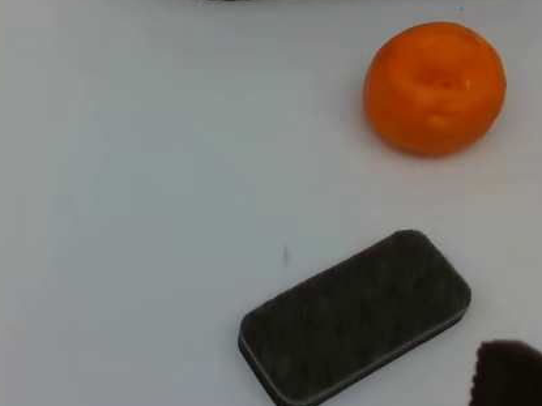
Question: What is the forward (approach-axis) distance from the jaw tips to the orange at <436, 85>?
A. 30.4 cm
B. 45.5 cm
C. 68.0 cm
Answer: A

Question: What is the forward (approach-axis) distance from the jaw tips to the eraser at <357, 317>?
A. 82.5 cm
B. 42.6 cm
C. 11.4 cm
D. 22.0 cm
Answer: D

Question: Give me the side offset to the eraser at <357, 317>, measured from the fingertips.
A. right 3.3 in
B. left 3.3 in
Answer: A

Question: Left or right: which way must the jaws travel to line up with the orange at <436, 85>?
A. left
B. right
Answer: B

